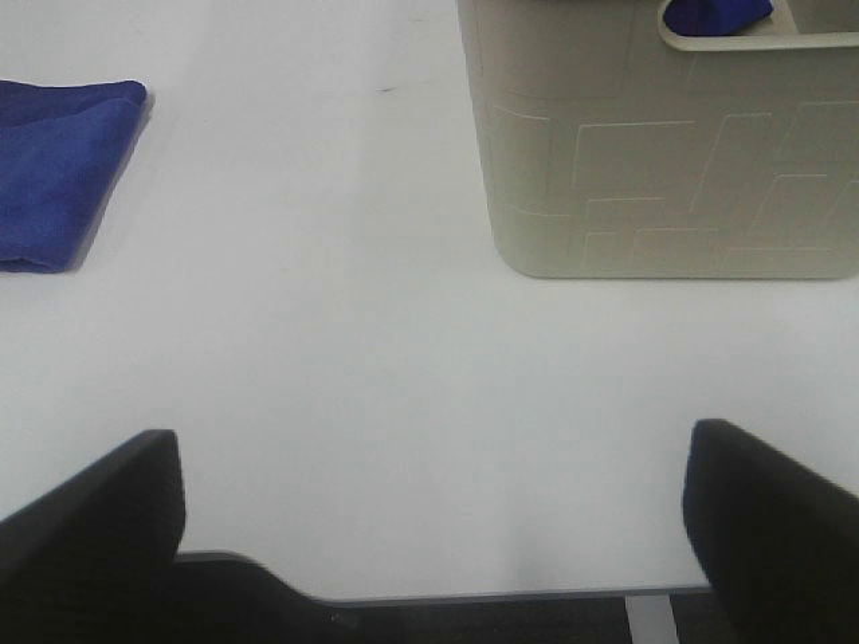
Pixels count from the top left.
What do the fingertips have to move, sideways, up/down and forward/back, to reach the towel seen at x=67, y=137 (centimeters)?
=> left: 23.9 centimetres, then up: 1.0 centimetres, then forward: 37.5 centimetres
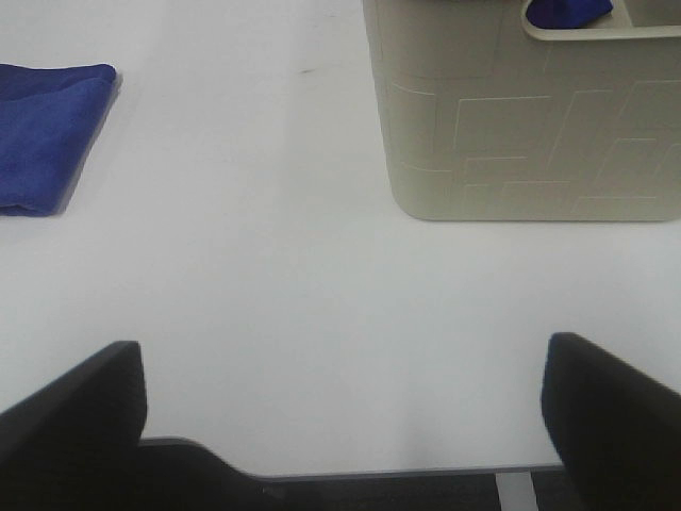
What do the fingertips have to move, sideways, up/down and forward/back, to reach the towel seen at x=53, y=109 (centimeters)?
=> left: 23.9 centimetres, then up: 1.0 centimetres, then forward: 37.6 centimetres
